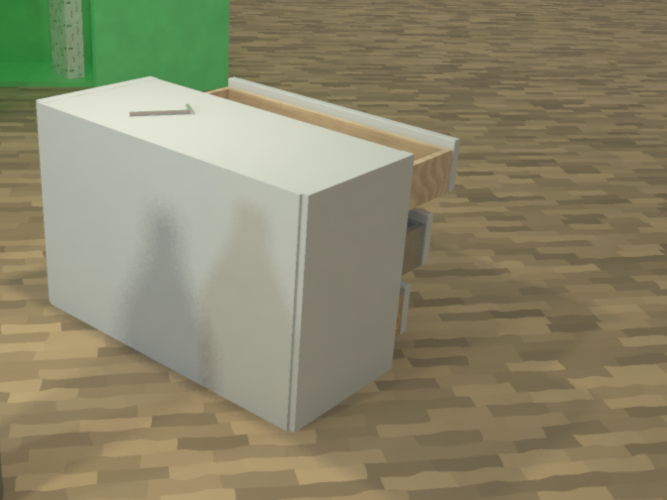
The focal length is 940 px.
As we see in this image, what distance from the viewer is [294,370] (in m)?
0.942

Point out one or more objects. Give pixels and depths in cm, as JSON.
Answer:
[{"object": "hex key", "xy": [163, 112], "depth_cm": 105.8}]

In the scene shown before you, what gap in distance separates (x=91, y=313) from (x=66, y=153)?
0.650 ft

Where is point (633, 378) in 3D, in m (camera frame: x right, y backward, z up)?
(0.351, -1.115, -0.150)

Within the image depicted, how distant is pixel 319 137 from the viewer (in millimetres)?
1023

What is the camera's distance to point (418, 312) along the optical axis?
1.230m

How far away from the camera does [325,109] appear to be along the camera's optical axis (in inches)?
47.45

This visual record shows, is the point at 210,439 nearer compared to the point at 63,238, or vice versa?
the point at 210,439

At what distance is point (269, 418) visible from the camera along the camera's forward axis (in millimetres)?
982

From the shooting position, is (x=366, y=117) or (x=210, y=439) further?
(x=366, y=117)

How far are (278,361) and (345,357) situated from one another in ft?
0.296

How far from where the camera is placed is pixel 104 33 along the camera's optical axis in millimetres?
1918

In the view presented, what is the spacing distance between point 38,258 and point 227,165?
0.493m

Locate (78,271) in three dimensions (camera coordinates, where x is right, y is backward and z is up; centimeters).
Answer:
(-30.5, -112.2, -2.6)

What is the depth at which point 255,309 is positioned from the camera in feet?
3.105

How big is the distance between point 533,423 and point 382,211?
281 mm

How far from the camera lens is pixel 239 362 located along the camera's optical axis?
38.82 inches
